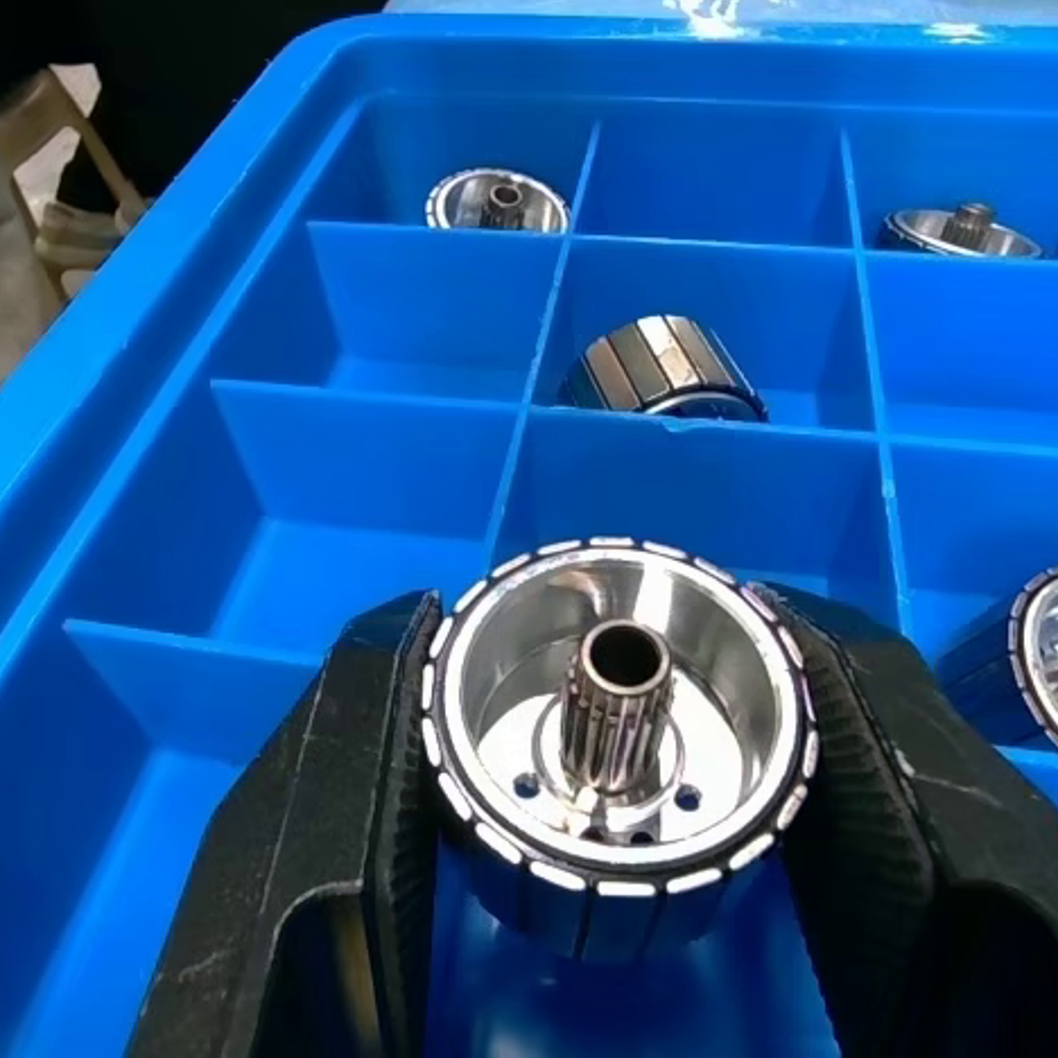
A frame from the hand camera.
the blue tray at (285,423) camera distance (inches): 5.9
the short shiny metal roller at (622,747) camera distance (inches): 3.0
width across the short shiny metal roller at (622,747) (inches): 1.3
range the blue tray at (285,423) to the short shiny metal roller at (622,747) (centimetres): 9.4
